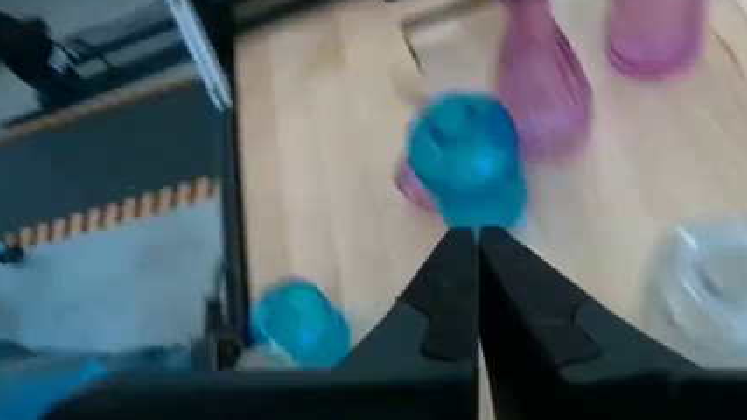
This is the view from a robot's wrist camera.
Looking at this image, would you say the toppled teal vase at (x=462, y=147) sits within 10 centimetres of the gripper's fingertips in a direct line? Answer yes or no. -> no
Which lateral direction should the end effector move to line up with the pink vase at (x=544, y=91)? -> right
